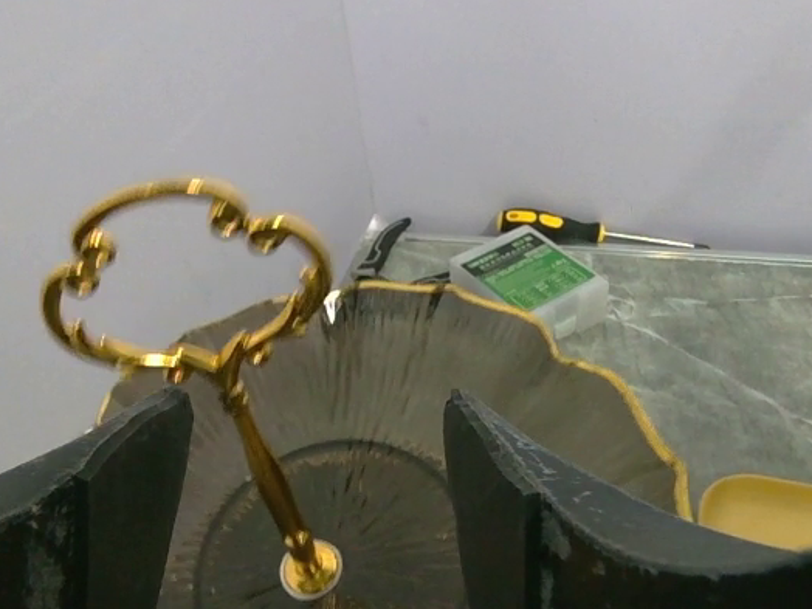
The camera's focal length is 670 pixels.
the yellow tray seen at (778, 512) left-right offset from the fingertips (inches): right 10.7
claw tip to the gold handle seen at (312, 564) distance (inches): 2.0
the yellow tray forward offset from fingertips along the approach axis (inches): 3.4
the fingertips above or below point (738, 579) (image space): above
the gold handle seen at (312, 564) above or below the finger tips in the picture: below
